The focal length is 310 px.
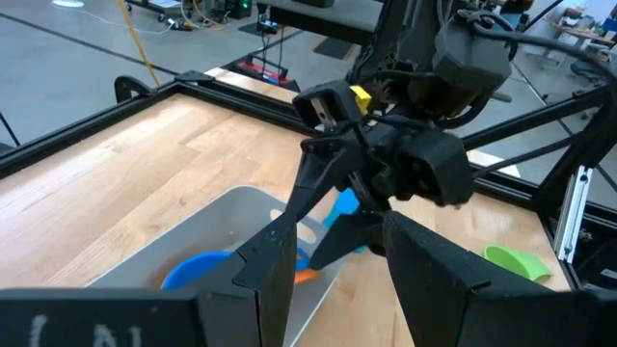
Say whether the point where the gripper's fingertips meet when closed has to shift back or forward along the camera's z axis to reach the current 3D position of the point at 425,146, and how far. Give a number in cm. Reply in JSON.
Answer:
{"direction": "forward", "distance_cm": 12.1}

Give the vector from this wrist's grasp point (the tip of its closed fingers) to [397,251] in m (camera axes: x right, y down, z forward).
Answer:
(0.015, 0.003, -0.018)

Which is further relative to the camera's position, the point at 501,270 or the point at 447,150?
the point at 447,150

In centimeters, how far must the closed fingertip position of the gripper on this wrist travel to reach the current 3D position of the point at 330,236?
16.3

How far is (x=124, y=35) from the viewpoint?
10.869ft

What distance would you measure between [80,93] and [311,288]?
8.639ft

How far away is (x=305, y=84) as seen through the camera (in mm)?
2877

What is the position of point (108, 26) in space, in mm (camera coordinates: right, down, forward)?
(-2249, -1670, 3427)

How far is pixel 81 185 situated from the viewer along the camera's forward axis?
390mm

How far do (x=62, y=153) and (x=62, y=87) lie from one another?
2408mm

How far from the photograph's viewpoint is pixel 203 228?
1.012ft

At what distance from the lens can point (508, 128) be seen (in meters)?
0.485

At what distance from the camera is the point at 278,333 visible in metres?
0.079

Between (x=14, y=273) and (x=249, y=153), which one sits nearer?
(x=14, y=273)

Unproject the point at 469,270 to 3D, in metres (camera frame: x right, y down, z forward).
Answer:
(0.033, 0.020, 0.065)

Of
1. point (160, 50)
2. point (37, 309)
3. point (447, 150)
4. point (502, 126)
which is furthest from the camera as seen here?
point (160, 50)

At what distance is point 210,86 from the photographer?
657 millimetres

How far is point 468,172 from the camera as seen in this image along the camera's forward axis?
233 millimetres

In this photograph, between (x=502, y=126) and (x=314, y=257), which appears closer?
(x=314, y=257)

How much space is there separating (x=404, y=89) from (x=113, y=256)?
1.094 feet

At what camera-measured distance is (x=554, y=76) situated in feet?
14.726

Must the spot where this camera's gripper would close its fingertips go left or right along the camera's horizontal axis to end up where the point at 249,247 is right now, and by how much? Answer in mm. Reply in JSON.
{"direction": "left", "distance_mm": 26}

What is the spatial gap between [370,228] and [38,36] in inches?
153.18

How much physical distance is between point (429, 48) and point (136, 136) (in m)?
0.445

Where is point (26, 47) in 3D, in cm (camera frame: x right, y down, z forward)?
(-242.2, -110.0, 263.3)

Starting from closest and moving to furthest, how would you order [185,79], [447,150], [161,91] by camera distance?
1. [447,150]
2. [161,91]
3. [185,79]

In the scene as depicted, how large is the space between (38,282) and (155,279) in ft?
0.399
